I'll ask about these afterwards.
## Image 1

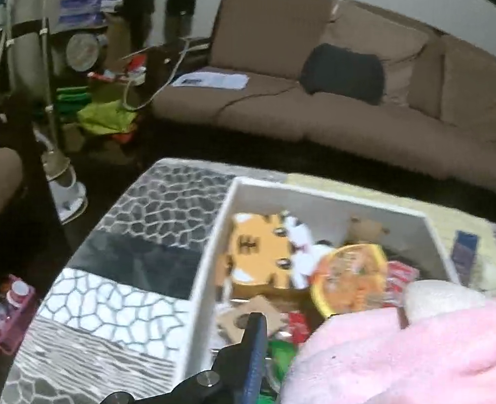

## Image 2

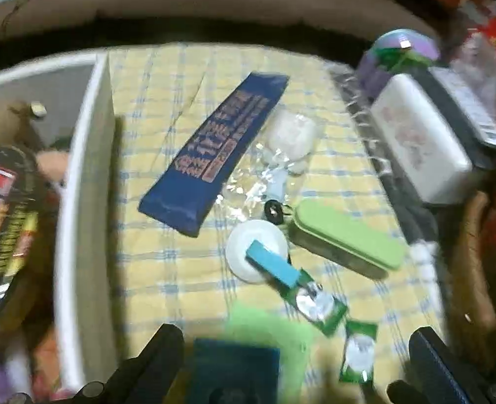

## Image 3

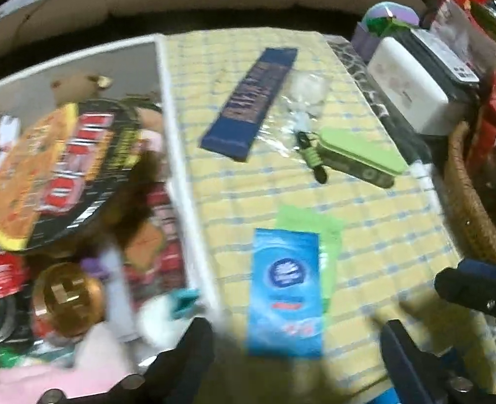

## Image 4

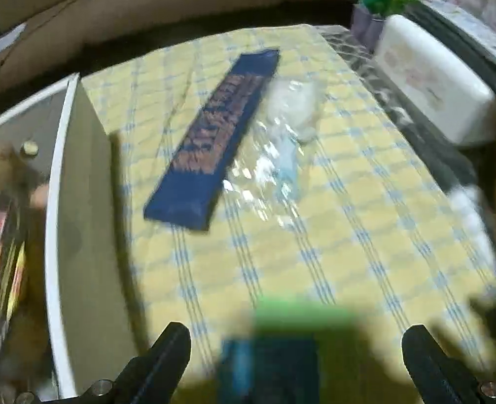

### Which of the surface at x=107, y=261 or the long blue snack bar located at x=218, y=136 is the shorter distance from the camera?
The surface at x=107, y=261 is the nearer one.

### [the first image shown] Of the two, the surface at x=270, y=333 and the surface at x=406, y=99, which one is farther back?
The surface at x=406, y=99 is deeper.

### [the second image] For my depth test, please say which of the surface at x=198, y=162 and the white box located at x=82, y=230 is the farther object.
The surface at x=198, y=162 is further.

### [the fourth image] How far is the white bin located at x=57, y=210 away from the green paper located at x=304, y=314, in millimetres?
Estimated: 177 millimetres.

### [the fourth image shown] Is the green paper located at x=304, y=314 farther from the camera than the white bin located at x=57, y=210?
Yes

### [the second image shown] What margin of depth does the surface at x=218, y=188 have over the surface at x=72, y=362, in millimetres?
Estimated 181 millimetres.

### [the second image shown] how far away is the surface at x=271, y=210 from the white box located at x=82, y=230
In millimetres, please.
Just about 162 millimetres.

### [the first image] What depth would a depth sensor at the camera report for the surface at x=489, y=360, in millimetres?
About 49 millimetres.

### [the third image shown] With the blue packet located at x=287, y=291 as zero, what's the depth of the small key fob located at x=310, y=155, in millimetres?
That's about 82 millimetres.

